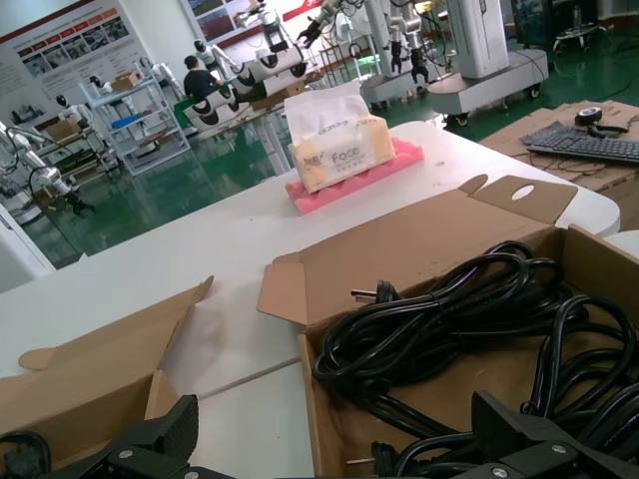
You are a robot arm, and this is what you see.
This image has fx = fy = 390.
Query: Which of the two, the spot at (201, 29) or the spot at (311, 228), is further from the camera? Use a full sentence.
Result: Of the pair the spot at (201, 29) and the spot at (311, 228), the one farther out is the spot at (201, 29).
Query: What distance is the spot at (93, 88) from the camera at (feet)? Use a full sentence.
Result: From the viewpoint of this photo, the spot at (93, 88) is 16.7 ft away.
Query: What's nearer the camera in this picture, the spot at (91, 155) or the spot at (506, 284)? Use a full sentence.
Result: Out of the spot at (91, 155) and the spot at (506, 284), closest to the camera is the spot at (506, 284).
